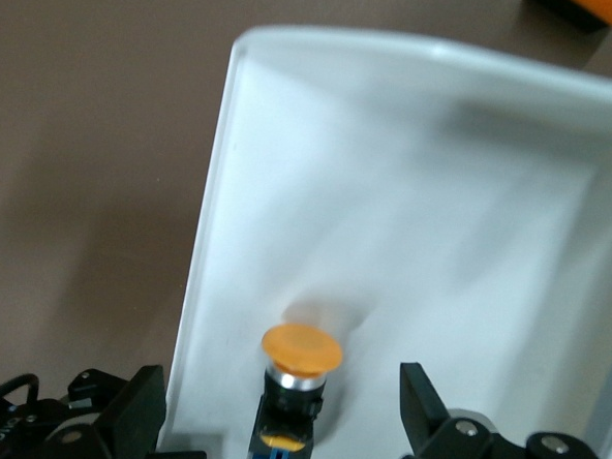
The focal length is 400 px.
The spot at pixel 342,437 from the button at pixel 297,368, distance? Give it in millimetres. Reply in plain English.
Straight-line distance, the spot at pixel 342,437 to the button at pixel 297,368: 73 mm.
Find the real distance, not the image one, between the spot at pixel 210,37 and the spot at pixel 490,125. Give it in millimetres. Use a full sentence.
The actual distance between the spot at pixel 210,37 and the spot at pixel 490,125 is close to 285 mm.
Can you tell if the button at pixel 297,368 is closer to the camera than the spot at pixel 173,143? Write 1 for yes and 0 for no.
1
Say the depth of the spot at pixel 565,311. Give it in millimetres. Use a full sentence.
From the viewpoint of this photo, the spot at pixel 565,311 is 224 mm away.
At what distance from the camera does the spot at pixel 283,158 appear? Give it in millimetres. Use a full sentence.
From the lens, the spot at pixel 283,158 is about 217 mm away.
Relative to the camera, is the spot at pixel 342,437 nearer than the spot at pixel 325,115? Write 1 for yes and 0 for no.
0
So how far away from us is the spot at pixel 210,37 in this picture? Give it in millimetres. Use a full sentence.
The image puts the spot at pixel 210,37 at a depth of 378 mm.
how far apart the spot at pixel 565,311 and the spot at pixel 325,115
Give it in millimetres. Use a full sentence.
The actual distance between the spot at pixel 565,311 and the spot at pixel 325,115 is close to 174 mm.
